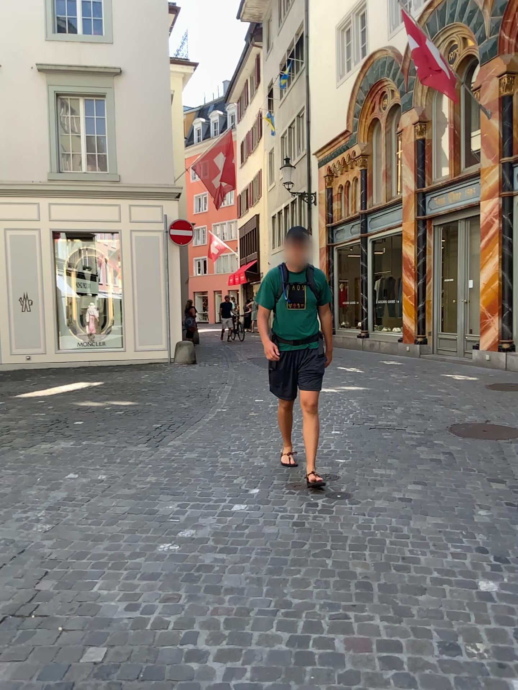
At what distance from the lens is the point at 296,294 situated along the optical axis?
4238 mm

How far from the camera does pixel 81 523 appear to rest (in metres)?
3.53

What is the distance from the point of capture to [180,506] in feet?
12.3

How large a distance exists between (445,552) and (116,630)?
1.68 meters

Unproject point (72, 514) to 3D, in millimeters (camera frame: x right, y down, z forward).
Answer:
(-1194, 1097, 3666)

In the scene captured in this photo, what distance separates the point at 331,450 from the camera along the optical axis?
495 centimetres

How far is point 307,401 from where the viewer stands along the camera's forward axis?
4.24 meters

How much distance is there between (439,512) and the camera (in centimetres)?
357

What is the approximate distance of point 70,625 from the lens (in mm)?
2414

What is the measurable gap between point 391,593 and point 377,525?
789mm

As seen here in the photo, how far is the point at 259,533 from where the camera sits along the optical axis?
3264 mm

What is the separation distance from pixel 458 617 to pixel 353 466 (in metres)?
2.13

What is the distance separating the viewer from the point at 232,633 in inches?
90.2

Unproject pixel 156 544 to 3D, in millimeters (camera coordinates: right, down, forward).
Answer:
(-570, 1109, 3162)

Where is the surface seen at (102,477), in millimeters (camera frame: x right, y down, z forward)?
(-1214, 1035, 4430)

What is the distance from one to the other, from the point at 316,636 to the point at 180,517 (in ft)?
4.87
